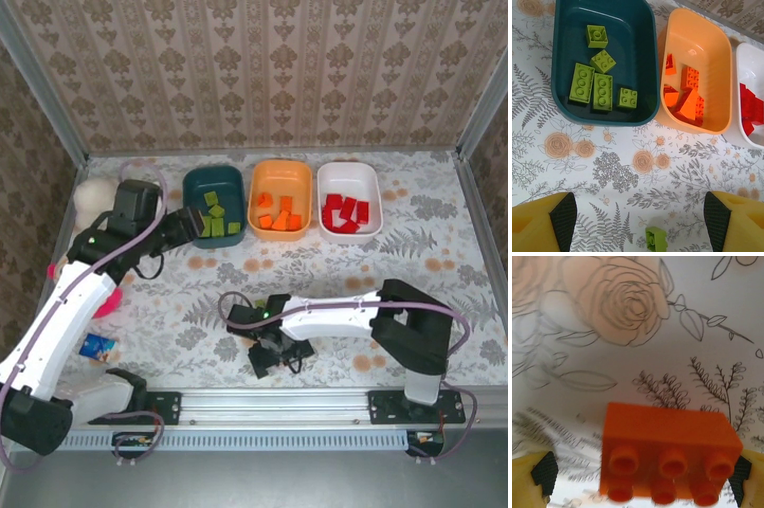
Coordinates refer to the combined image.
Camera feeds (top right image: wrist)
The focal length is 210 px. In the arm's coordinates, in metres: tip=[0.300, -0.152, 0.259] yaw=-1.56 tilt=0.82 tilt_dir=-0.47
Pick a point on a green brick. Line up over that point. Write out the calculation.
Green brick: at (655, 238)
Spot straight below the gripper: (566, 186)
Error right in the image ≈ 0.133 m
Error up in the image ≈ -0.080 m
Image right, in the arm's axes = (cos(yaw), sin(yaw)) = (cos(-1.56), sin(-1.56)) = (0.011, -1.000)
Image up, in the arm's axes = (-sin(yaw), cos(yaw)) = (1.000, 0.011)
Move = error right × image right + error up × image up = 0.133 × (0.011, -1.000) + (-0.080) × (1.000, 0.011) = (-0.079, -0.134) m
New position = tip + move = (0.300, -0.152) + (-0.079, -0.134) = (0.221, -0.286) m
Length of the move = √((-0.079)² + (-0.134)²) = 0.156 m
Lined up to begin with (within 0.02 m)? 0.156 ≥ 0.02, so no
